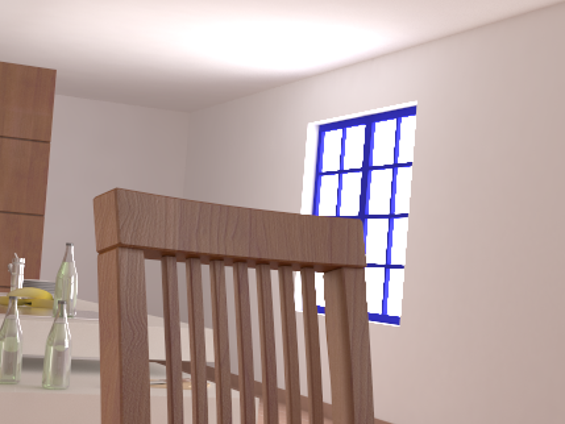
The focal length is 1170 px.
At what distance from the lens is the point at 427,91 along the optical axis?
23.8 feet

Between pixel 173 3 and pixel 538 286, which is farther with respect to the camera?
pixel 173 3

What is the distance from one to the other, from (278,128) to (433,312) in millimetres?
3033

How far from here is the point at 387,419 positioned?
7.33 metres

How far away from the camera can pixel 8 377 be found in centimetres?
310

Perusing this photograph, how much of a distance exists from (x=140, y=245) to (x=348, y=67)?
7.38 metres

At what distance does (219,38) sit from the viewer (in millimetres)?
7825

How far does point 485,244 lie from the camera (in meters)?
6.47

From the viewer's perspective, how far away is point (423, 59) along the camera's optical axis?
7.35m

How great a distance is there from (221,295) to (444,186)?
5871mm

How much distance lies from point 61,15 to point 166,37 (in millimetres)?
745

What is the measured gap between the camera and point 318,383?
125 cm

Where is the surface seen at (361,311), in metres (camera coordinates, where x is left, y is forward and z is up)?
(-0.09, 1.29, -0.11)

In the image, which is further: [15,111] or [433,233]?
[433,233]

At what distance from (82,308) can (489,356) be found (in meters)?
2.69

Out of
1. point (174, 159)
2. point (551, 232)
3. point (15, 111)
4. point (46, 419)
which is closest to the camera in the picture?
point (46, 419)

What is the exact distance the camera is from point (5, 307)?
158 inches

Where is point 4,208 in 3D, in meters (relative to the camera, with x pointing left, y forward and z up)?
(1.48, 6.40, 0.01)

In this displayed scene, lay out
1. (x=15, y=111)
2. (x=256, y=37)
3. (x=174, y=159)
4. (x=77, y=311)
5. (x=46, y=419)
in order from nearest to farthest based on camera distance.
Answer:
(x=46, y=419) < (x=77, y=311) < (x=15, y=111) < (x=256, y=37) < (x=174, y=159)

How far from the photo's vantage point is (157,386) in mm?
3282

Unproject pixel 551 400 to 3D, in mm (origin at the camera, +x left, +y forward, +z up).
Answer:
(-1350, 5756, -949)

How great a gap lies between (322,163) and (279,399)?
1837 mm

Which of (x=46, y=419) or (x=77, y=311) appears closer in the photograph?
(x=46, y=419)
